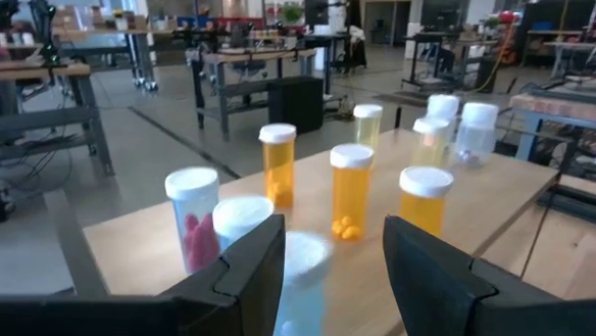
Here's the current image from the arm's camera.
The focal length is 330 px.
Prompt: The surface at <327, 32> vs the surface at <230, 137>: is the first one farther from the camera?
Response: yes

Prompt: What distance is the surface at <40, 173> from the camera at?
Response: about 8.9 ft

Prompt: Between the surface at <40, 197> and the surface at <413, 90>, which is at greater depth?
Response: the surface at <413, 90>

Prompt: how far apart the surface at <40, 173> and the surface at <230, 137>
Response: about 5.5 ft

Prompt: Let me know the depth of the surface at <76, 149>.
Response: about 10.5 ft

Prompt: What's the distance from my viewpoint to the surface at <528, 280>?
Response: about 1.3 ft

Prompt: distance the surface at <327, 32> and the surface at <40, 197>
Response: about 11.7 ft

